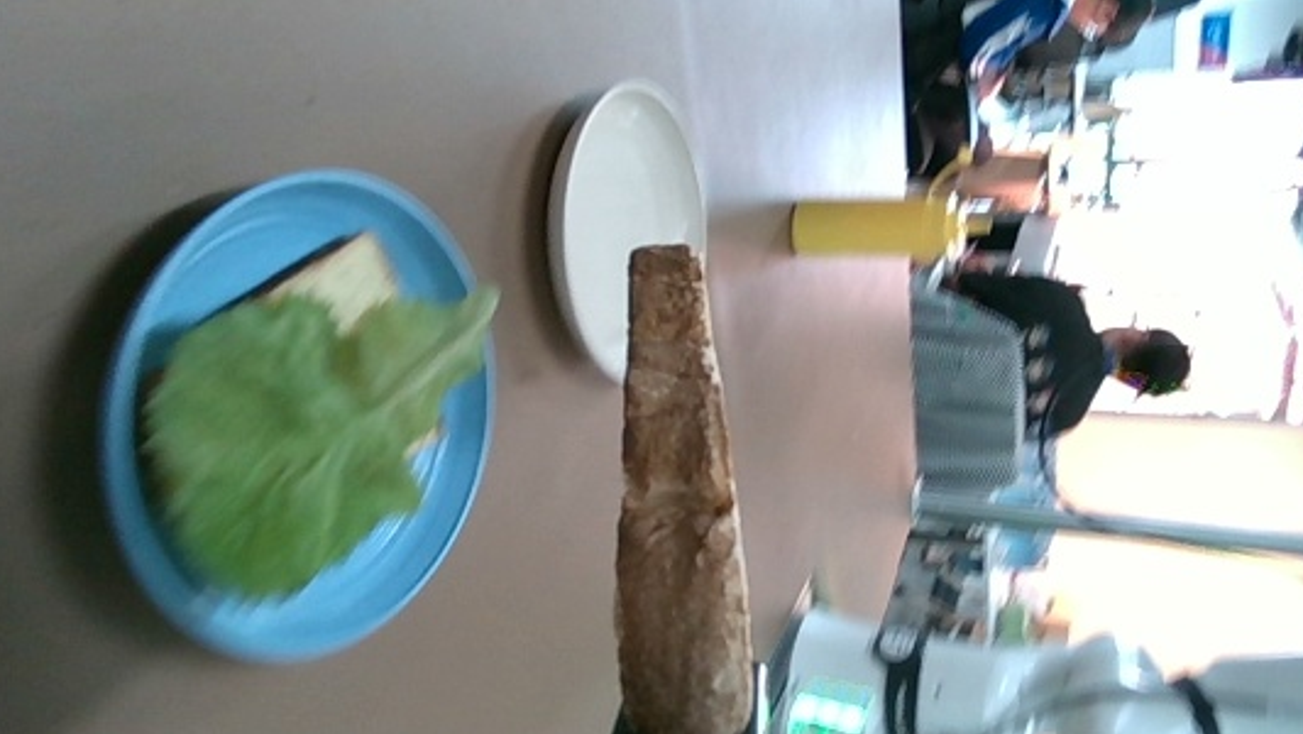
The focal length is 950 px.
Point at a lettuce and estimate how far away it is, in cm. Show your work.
Location: (287, 422)
Edges: (318, 303), (328, 565)
Apparent size = √((328 - 318)² + (565 - 303)²) = 262 px
Physical size ≈ 10.4 cm
Distance = focal length × physical size / apparent size = 950 × 10.4 / 262 = 37.7 cm
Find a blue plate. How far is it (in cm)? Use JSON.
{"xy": [287, 216], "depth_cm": 38.2}
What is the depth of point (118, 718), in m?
0.335
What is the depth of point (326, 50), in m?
0.408
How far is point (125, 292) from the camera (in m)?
0.330
